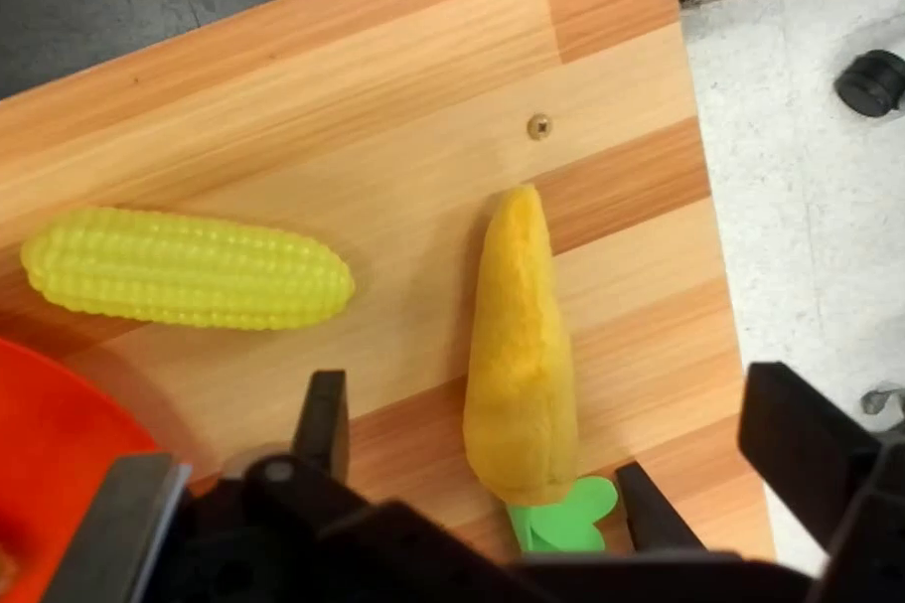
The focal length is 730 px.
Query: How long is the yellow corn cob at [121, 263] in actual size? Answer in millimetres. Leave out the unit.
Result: 92
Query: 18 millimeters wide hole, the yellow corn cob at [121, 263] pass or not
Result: No.
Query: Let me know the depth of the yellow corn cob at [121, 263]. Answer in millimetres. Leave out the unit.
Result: 198
